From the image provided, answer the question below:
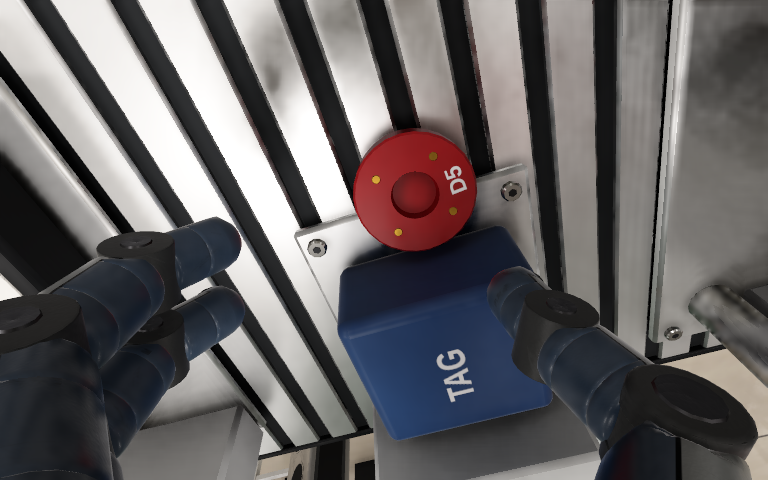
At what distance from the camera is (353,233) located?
0.205 meters

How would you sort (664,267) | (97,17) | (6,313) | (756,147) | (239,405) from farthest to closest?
(239,405) > (664,267) > (756,147) > (97,17) > (6,313)

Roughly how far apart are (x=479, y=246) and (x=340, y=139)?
0.083 m

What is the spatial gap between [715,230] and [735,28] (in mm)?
102

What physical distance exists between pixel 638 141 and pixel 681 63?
3.7 centimetres

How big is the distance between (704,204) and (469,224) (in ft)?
0.394

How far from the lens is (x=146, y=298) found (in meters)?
0.087

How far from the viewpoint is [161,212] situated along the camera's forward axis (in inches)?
7.85

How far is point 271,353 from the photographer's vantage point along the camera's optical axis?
261 millimetres

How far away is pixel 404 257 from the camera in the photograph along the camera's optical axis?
20.3 cm

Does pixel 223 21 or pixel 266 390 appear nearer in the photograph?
pixel 223 21

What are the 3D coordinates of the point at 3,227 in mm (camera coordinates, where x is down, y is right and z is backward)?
(-5, -156, -166)

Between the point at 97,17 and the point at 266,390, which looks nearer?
the point at 97,17

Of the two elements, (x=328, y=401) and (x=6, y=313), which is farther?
(x=328, y=401)

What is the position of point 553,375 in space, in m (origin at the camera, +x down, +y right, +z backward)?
(0.032, 0.040, -0.095)

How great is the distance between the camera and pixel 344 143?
0.191 meters

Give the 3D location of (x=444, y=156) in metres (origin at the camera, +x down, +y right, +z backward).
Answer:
(-0.036, 0.026, -0.176)

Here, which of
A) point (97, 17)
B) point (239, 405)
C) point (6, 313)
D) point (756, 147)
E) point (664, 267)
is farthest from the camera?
point (239, 405)

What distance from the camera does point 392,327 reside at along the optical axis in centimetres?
17.3

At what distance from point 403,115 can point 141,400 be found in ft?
0.483

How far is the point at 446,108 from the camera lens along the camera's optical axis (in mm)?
181

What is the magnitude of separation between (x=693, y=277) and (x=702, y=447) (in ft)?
0.693

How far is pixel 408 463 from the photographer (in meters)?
0.225
